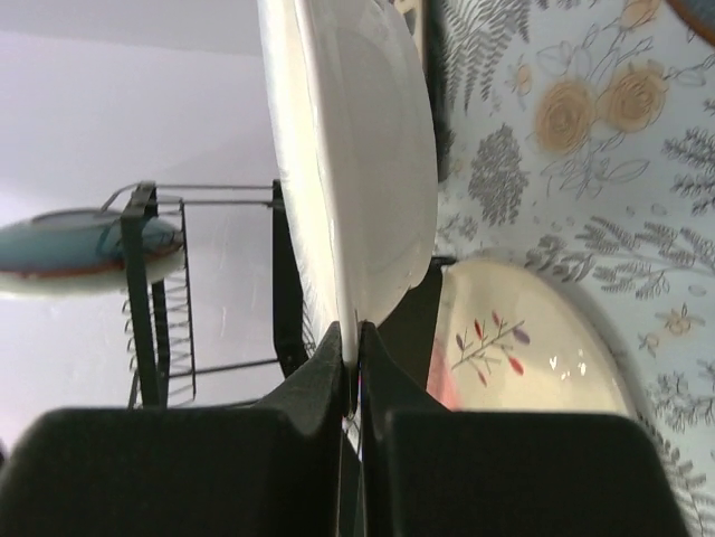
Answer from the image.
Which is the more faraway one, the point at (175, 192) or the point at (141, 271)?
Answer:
The point at (175, 192).
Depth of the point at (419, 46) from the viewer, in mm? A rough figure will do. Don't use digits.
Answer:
Three hundred forty-one millimetres.
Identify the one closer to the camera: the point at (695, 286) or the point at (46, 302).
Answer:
The point at (695, 286).
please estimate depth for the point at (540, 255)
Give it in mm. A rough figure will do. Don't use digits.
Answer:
Two hundred fifty-four millimetres.
